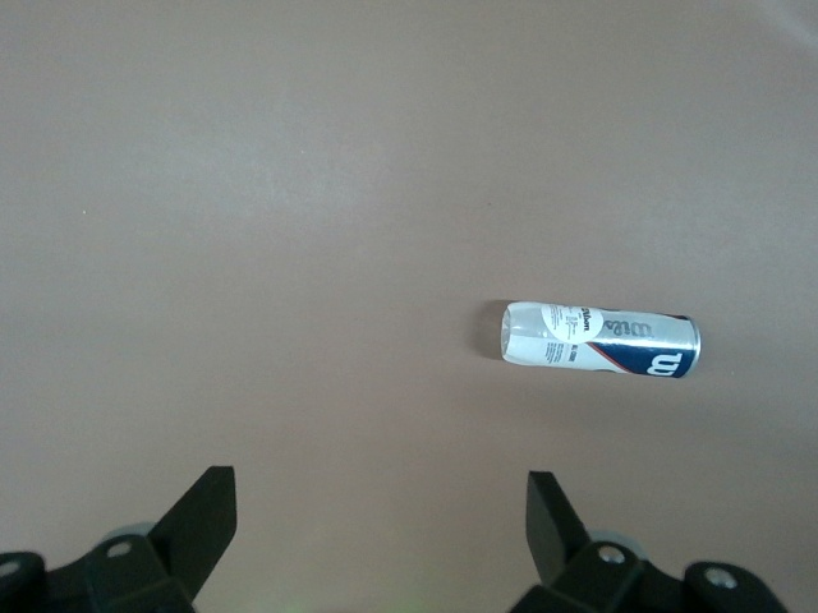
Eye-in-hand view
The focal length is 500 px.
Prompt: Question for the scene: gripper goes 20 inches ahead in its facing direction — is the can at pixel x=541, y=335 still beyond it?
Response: Nope.

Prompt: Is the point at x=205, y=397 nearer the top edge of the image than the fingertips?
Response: Yep.

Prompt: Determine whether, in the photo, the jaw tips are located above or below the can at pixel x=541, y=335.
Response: Below.

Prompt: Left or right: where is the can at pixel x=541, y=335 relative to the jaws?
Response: Right.

